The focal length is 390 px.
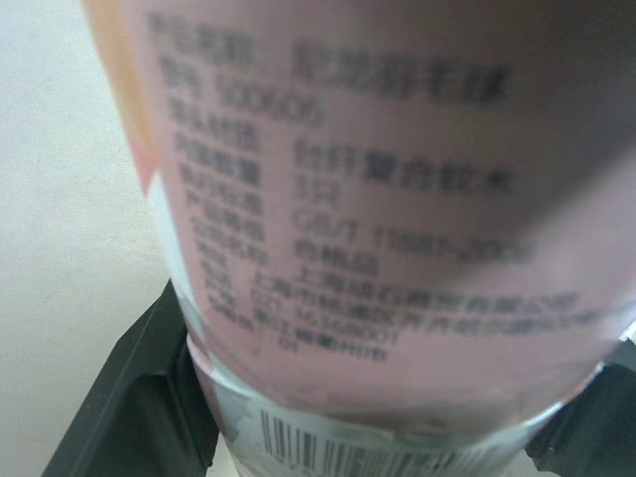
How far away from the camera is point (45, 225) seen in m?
0.109

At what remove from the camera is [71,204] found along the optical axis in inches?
4.44

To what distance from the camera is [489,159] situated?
3.9 cm

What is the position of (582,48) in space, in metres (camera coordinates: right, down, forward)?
(0.023, -0.017, 0.034)

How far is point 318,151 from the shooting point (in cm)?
4.1

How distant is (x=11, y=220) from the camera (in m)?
0.107

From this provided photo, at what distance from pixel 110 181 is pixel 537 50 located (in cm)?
11.8

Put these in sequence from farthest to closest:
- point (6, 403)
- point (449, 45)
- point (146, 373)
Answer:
1. point (6, 403)
2. point (146, 373)
3. point (449, 45)

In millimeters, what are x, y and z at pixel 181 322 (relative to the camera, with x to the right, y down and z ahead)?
(-22, 14, 62)

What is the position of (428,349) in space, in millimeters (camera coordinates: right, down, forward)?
(14, 14, 51)

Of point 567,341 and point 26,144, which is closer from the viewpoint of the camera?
point 567,341

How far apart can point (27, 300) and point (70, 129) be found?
5.4 cm

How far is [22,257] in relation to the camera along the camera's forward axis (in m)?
0.105

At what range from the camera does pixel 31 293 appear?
0.335ft

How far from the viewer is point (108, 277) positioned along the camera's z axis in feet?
0.358

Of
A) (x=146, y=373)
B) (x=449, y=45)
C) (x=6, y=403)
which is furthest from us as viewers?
(x=6, y=403)

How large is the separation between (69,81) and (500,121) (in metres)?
0.139

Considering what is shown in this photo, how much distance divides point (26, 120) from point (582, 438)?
15.9 centimetres

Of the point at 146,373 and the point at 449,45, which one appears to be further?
the point at 146,373

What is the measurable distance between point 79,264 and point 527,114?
0.114m

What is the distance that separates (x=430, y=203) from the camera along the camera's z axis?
41 mm

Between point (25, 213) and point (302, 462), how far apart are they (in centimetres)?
10.3

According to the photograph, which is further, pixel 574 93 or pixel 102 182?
pixel 102 182
